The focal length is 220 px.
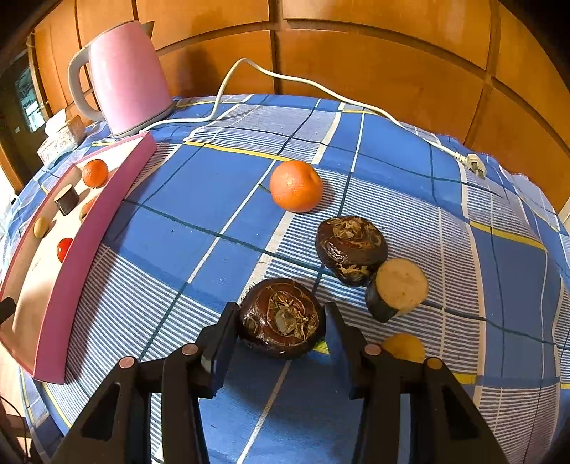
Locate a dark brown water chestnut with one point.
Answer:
(283,318)

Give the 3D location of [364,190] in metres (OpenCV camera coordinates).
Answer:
(0.076, -0.053, 0.183)

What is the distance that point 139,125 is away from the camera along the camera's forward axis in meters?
0.292

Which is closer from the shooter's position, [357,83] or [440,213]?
[440,213]

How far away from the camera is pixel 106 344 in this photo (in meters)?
0.104

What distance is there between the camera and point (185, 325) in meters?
0.118

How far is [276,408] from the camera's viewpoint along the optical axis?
0.299ft

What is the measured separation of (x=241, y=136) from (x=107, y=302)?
22.9 centimetres

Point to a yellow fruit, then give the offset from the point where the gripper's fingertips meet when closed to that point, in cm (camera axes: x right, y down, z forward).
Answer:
[404, 347], offset (6.2, 1.3, -3.9)

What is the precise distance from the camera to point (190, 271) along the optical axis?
0.140m

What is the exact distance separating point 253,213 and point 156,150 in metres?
0.194

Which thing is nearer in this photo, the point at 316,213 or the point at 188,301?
the point at 188,301

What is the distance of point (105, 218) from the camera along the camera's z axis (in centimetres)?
15.6

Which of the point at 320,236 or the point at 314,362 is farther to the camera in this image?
the point at 320,236

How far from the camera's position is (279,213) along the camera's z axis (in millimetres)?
170

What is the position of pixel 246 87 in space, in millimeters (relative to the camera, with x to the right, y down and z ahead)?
(-69, -329, 357)

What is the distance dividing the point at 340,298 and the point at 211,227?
0.107 meters

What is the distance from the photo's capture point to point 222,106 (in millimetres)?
314

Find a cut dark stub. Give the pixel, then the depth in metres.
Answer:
[397, 289], 0.106 metres

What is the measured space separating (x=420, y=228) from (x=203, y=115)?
0.349 meters

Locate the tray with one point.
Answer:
[77,257]
